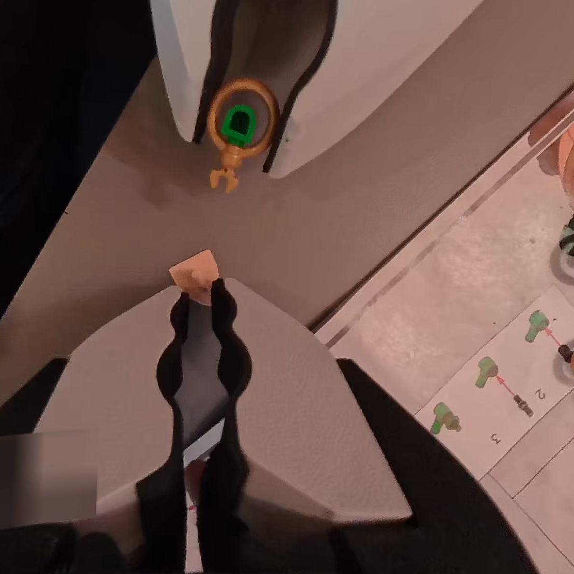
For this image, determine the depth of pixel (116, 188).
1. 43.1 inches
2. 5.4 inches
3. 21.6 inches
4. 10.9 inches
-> 2
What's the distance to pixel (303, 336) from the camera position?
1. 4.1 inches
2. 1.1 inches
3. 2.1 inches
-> 1
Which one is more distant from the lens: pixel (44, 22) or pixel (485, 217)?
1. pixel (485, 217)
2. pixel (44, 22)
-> 2
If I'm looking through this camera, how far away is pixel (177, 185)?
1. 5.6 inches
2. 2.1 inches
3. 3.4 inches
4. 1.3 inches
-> 1
